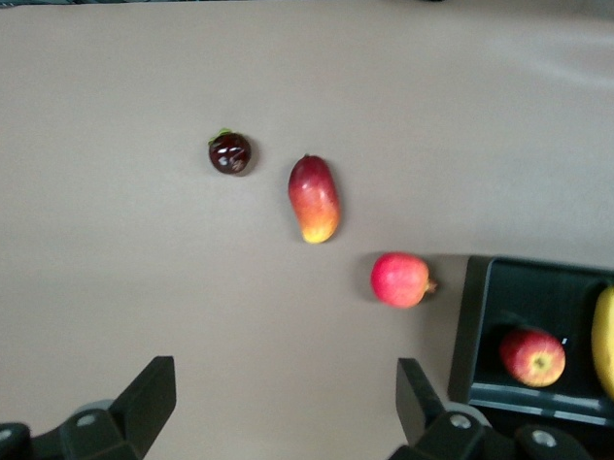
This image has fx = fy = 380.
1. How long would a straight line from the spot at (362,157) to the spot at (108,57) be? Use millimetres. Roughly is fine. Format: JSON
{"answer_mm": 424}
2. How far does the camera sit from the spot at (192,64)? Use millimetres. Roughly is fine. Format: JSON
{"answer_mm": 572}
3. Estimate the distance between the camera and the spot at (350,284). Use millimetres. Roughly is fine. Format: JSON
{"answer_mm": 565}
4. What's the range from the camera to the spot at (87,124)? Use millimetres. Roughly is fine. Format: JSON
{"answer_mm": 594}
